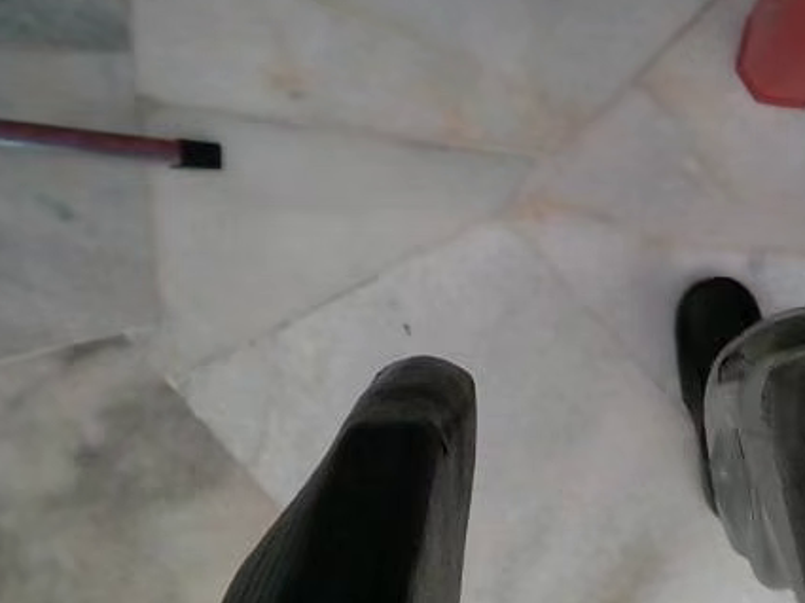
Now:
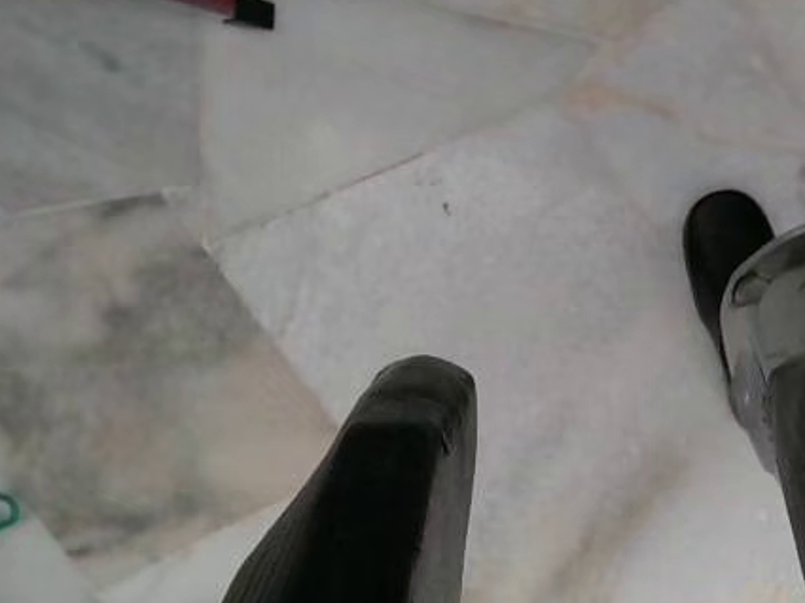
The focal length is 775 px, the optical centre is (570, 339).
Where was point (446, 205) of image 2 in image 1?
[406, 325]
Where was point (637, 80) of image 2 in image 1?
[579, 191]
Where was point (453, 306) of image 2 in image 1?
hidden
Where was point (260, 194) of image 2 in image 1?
[221, 329]
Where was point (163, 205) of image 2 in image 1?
[127, 346]
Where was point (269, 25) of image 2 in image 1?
[217, 165]
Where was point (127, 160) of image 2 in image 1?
[88, 306]
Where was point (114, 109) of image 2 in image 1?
[71, 257]
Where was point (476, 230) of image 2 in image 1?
[436, 347]
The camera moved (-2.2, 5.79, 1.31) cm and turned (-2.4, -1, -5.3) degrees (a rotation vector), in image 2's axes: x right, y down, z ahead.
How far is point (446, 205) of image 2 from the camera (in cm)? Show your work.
Match in image 1: (406, 325)
Lens distortion: small
Without the rotation = (406, 325) rotated by (2.4, 1, 5.3) degrees = (423, 278)
Shift in y = 278 - 205 = 73 px
Pixels from centre = 278 - 339 = -61 px
Depth = (focal length * move down - pixels from centre * move ahead) / shift = (775 * 5.79 - (-61) * 1.31) / 73 = (4487.25 - (-79.91)) / 73 = 4567.16 / 73 = 62.6 cm
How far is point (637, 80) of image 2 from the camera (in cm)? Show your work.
Match in image 1: (579, 191)
Lens distortion: small
Without the rotation = (579, 191) rotated by (2.4, 1, 5.3) degrees = (608, 159)
Shift in y = 159 - 80 = 79 px
Pixels from centre = 159 - 339 = -180 px
Depth = (focal length * move down - pixels from centre * move ahead) / shift = (775 * 5.79 - (-180) * 1.31) / 79 = (4487.25 - (-235.8)) / 79 = 4723.05 / 79 = 59.8 cm
